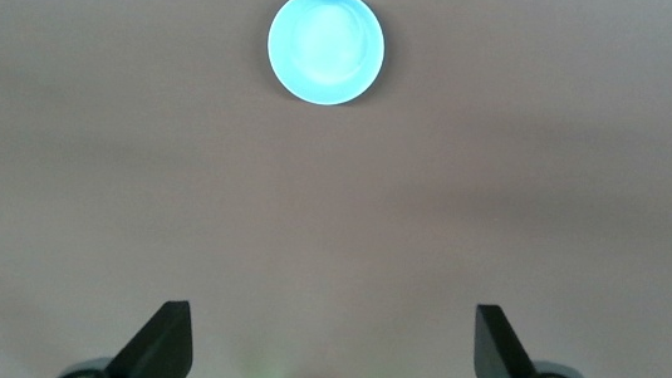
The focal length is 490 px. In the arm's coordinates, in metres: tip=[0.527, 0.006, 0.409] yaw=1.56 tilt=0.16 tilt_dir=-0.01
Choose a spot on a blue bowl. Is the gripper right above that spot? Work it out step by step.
Blue bowl: at (325, 37)
Where the gripper would land: (355, 99)
Error right in the image ≈ -0.033 m
Error up in the image ≈ 0.062 m
Image right, in the arm's axes = (cos(yaw), sin(yaw)) = (cos(1.56), sin(1.56)) = (0.011, 1.000)
Image up, in the arm's axes = (-sin(yaw), cos(yaw)) = (-1.000, 0.011)
Move = error right × image right + error up × image up = -0.033 × (0.011, 1.000) + 0.062 × (-1.000, 0.011) = (-0.062, -0.032) m
Goal = tip + move = (0.527, 0.006) + (-0.062, -0.032) = (0.465, -0.026) m
Distance to move = √((-0.062)² + (-0.032)²) = 0.070 m
Lined up (within 0.02 m)? 0.070 ≥ 0.02, so no
